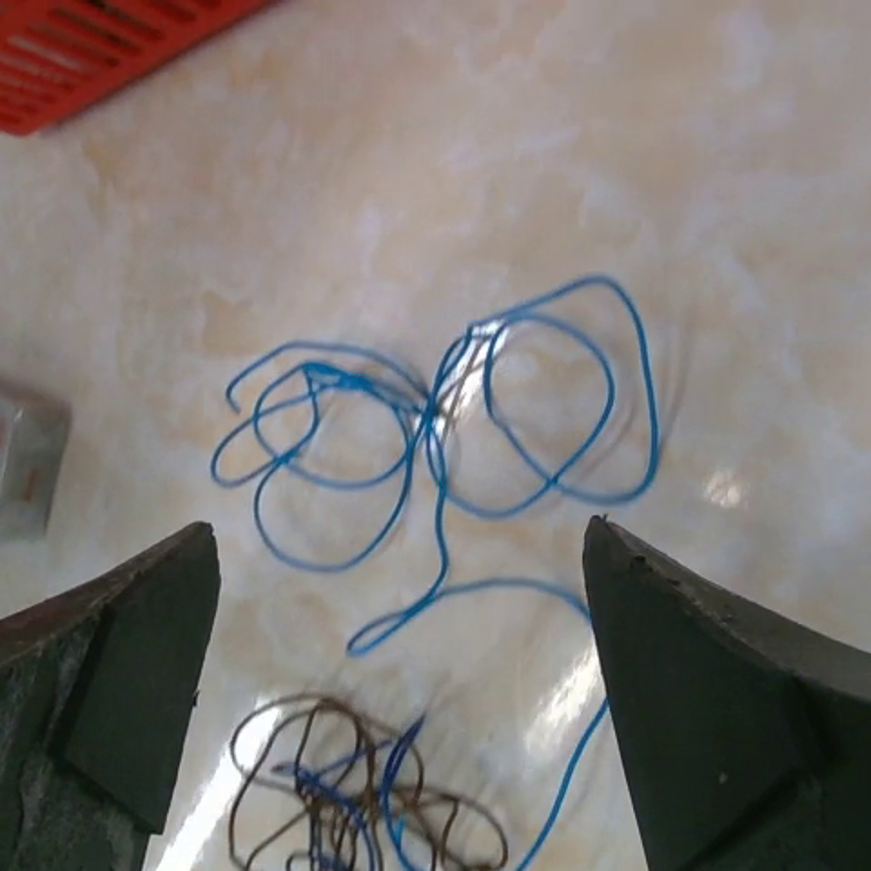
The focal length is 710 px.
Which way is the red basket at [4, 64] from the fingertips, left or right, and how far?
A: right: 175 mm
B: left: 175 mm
B: left: 175 mm
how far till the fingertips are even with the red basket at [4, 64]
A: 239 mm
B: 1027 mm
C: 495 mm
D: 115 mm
A: 239 mm
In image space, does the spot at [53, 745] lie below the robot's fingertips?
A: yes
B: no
A: yes
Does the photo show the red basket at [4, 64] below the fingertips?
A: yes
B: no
B: no
